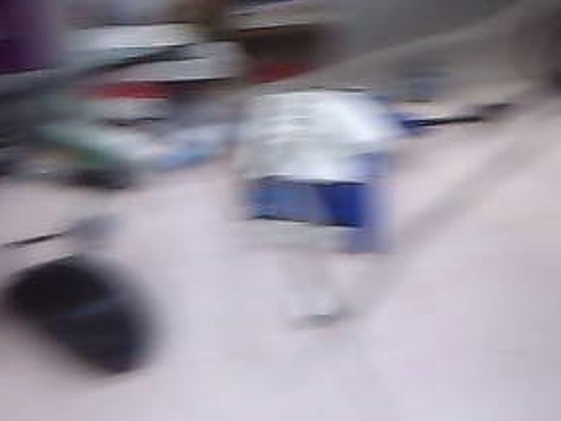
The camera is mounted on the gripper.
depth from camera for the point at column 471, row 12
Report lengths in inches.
Around 30.0 in.

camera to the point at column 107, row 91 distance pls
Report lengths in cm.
Around 73.0 cm.

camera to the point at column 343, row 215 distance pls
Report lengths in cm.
Around 63.2 cm.

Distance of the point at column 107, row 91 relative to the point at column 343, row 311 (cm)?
Around 28.3 cm.

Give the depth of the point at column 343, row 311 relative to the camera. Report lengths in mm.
Around 586 mm.

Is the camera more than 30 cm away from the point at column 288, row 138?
Yes.

